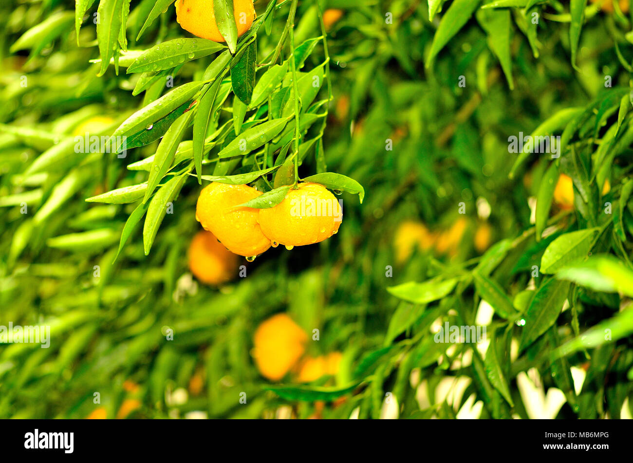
* **true distance the ripe orange fruit near (303, 216) to the green leaf near (203, 124) (inches):** 3.8
* **the ripe orange fruit near (303, 216) depth estimate (inches):** 23.2
* **the green leaf near (203, 124) depth (from camera) (inches):** 23.5
